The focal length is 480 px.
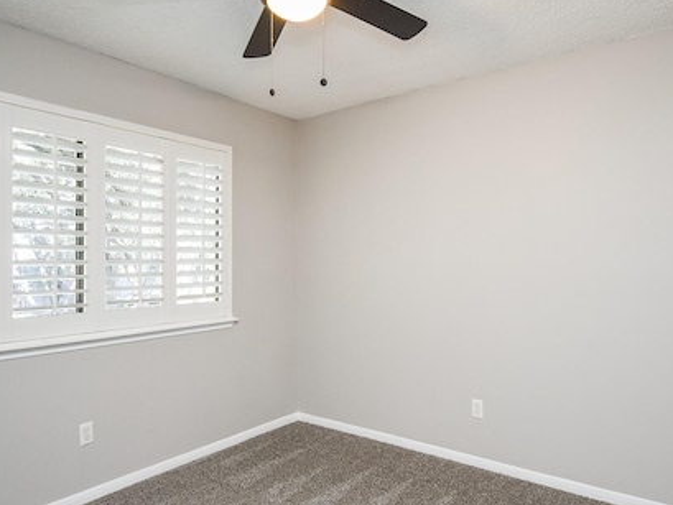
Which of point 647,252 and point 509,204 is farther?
point 509,204

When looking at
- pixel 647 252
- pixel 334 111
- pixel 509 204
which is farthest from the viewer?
pixel 334 111

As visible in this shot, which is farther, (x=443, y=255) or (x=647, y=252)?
(x=443, y=255)

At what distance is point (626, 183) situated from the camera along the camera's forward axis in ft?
8.37

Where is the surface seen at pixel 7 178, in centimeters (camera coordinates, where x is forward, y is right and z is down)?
(245, -162, -36)

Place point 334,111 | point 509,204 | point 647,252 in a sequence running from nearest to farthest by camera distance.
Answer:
1. point 647,252
2. point 509,204
3. point 334,111

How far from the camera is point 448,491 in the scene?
2.73 m

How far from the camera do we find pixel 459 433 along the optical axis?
3.15m

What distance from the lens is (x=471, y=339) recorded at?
310cm

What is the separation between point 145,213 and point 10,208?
727 mm

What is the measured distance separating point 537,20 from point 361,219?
1767mm

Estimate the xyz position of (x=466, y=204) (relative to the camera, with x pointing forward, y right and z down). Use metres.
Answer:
(3.14, 0.85, -0.31)

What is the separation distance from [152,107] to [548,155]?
2.44 metres

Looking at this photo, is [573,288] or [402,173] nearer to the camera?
[573,288]

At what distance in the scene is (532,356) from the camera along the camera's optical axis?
9.35ft

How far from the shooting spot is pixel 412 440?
338 cm

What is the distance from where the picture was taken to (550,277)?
110 inches

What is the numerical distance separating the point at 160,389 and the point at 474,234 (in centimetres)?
225

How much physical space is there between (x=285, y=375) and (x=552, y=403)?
208cm

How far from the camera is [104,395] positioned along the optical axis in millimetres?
2822

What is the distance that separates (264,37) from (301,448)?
2671 millimetres

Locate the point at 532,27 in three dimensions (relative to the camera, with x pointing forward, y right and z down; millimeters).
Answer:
(2459, 1001, -1145)

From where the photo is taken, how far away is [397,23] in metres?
1.81
